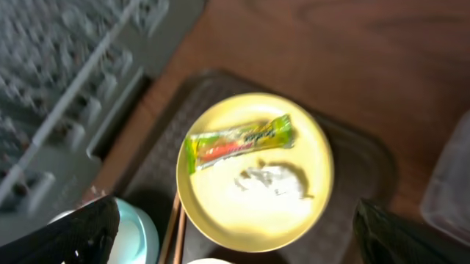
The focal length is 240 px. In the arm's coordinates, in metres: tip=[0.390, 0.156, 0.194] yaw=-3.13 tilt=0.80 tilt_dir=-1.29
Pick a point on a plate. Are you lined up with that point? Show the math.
Plate: at (254, 213)
Going straight down, the gripper lands at: (277, 216)
Offset right in the picture ~ -0.026 m
Offset up in the picture ~ 0.003 m
Picture right, in the arm's axes = (cos(yaw), sin(yaw)) = (cos(-3.13), sin(-3.13)) = (-1.000, -0.012)
Picture up, in the arm's axes = (-sin(yaw), cos(yaw)) = (0.012, -1.000)
Move = offset right * picture right + offset up * picture up = -0.026 * (-1.000, -0.012) + 0.003 * (0.012, -1.000) = (0.026, -0.003) m
New position = tip + move = (0.390, 0.156) + (0.026, -0.003) = (0.416, 0.153) m
Length of the move = sqrt(0.026**2 + (-0.003)**2) = 0.026 m
Lined up (within 0.02 m)? 0.026 >= 0.02, so no
